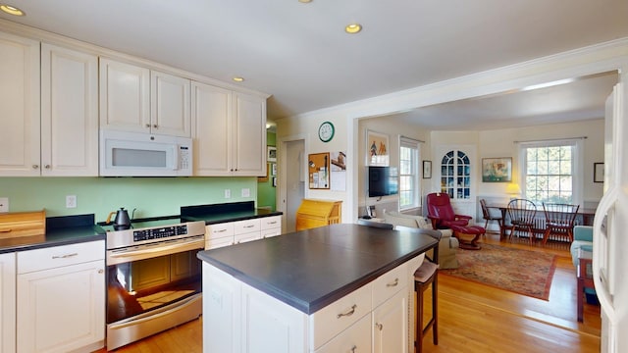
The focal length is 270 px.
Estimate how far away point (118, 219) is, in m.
2.351
